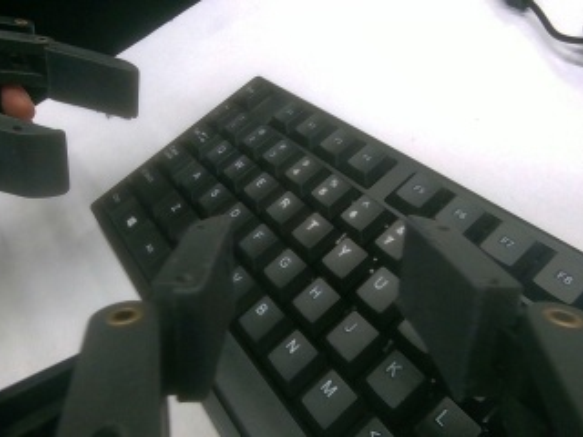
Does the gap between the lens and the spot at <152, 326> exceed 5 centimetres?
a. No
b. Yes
b.
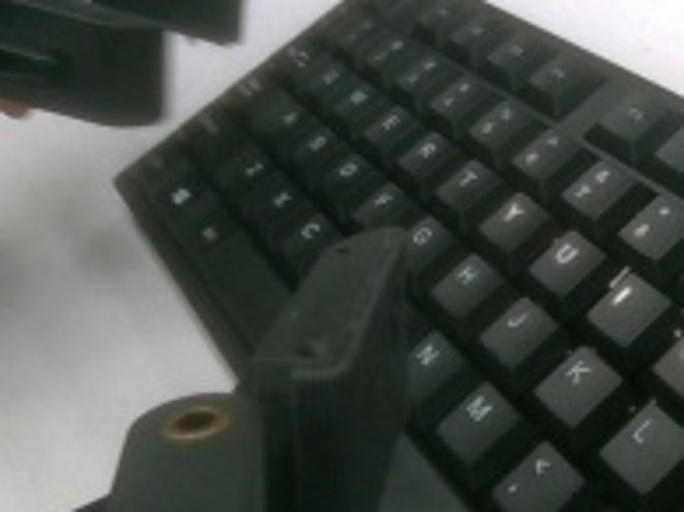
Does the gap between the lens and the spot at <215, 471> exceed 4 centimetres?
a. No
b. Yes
b.
